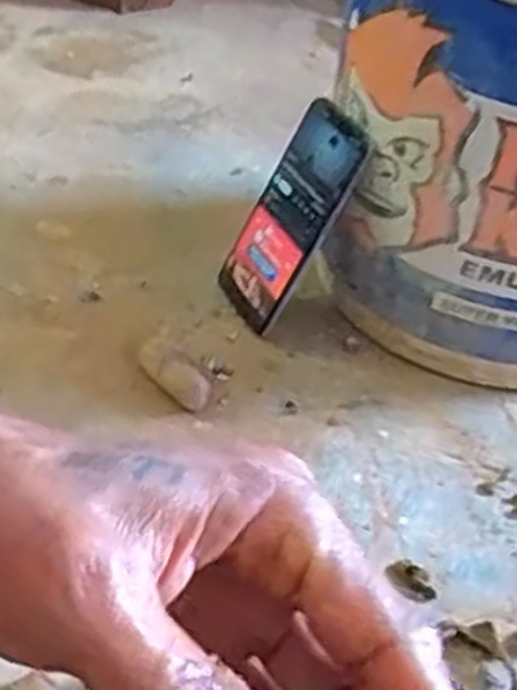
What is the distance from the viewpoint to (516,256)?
61.0 cm

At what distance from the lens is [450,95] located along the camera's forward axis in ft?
1.856

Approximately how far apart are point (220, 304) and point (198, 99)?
319mm

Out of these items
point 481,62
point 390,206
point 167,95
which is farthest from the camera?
point 167,95

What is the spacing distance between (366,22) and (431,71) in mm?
69

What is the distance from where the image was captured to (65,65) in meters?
0.966

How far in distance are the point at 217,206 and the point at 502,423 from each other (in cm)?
29.4

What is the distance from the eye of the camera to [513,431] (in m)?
0.653

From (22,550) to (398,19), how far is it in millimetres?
461

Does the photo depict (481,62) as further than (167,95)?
No

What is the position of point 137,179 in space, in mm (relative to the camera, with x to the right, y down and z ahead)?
(-103, -140, 810)

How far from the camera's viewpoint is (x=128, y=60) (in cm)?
98.5

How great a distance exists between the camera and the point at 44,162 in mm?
823

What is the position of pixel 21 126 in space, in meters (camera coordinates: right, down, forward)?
(-0.218, -0.201, 0.872)

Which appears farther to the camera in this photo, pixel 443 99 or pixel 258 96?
pixel 258 96

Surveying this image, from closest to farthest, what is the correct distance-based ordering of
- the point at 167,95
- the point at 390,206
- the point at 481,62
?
the point at 481,62 < the point at 390,206 < the point at 167,95

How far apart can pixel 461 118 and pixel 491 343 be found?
0.162 m

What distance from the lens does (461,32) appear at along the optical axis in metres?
0.541

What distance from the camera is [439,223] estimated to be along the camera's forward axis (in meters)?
0.619

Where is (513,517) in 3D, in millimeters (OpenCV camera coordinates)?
(153, 103, 601)

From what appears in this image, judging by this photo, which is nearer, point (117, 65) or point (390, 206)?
point (390, 206)

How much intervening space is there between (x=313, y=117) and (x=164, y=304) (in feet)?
0.572

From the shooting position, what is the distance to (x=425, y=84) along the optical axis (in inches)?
22.41
